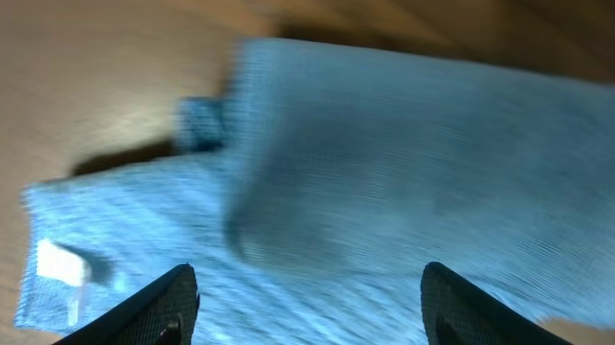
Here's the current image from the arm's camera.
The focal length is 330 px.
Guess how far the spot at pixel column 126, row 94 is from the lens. About 12.8 centimetres.
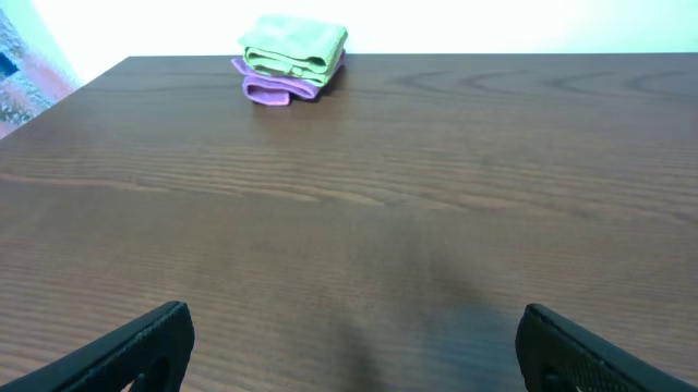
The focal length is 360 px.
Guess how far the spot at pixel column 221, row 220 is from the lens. About 32.7 centimetres.
